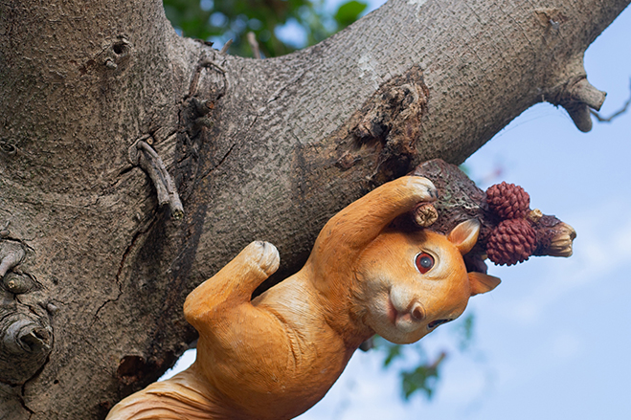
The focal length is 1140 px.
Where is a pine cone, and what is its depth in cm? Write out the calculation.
Pixel: (511, 242)
Edge pixels: (489, 258), (533, 228)
Apparent size = √((533 − 489)² + (258 − 228)²) = 53 px
Actual size ≈ 3.5 cm
Depth = focal length × actual size ÷ apparent size = 1140 × 3.5 ÷ 53 = 75.3 cm
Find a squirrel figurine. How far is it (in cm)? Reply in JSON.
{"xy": [276, 354], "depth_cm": 70.9}
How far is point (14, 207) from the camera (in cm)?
71.6
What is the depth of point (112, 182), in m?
0.719
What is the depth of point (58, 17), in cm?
67.4
